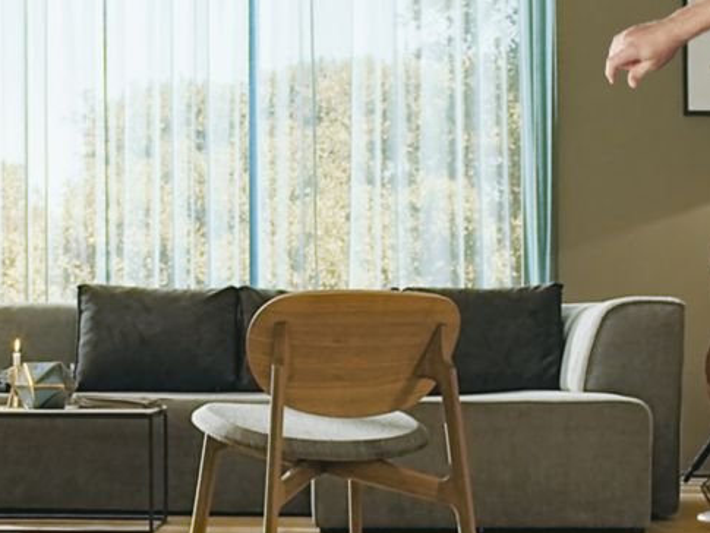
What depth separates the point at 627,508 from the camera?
5725 millimetres

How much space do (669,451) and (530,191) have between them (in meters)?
2.04

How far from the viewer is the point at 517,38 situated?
789 centimetres

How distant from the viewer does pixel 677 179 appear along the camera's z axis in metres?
7.93

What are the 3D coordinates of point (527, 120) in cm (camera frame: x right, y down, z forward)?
(68, -57, 785)

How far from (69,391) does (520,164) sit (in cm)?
252

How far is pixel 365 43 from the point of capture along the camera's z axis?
7.88 m

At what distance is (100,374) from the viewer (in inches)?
253

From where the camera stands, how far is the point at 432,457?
580cm

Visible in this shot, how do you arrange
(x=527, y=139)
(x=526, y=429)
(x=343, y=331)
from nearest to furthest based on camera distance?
1. (x=343, y=331)
2. (x=526, y=429)
3. (x=527, y=139)

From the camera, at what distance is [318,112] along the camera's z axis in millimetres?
7855

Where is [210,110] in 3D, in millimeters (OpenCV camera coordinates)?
(-573, -616, 7847)

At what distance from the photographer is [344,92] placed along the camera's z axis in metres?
7.87

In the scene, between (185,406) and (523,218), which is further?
(523,218)

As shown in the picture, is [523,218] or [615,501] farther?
[523,218]

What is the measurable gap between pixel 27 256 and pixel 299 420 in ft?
10.0

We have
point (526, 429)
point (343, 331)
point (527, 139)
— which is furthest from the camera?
point (527, 139)

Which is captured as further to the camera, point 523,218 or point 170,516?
point 523,218

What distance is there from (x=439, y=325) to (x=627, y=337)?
146cm

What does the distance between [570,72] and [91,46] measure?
6.24 feet

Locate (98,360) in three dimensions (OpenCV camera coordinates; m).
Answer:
(-0.83, 0.31, 6.43)

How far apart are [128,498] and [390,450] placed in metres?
1.50

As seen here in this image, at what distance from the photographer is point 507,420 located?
5.69 meters
